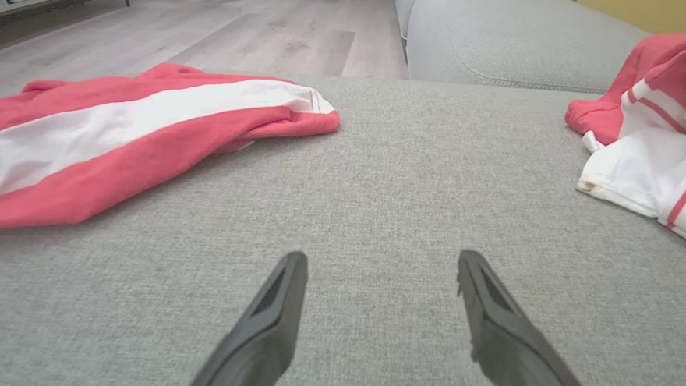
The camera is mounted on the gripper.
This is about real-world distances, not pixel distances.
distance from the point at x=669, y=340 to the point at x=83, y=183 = 28.1 cm
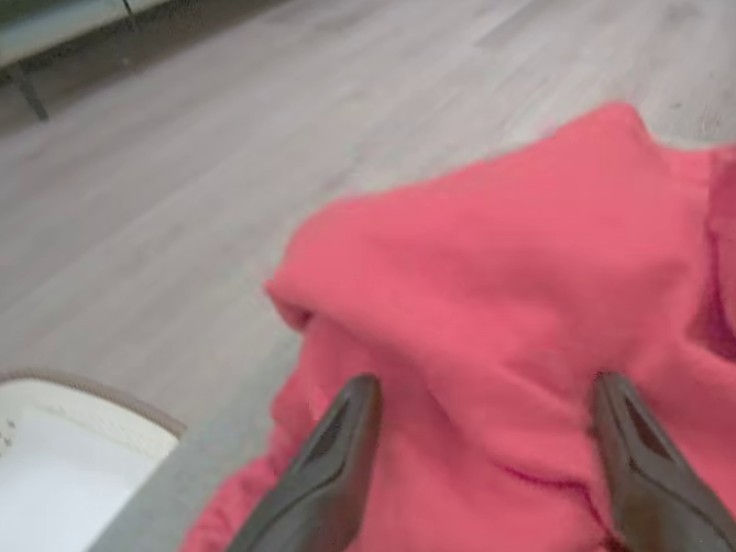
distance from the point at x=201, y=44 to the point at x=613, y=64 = 116.8 cm
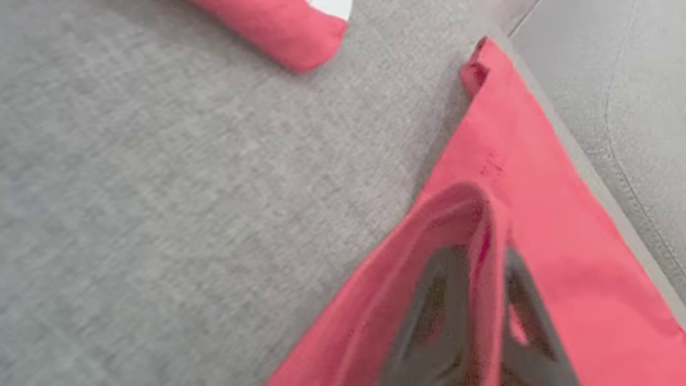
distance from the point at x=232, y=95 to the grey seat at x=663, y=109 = 56.2 cm
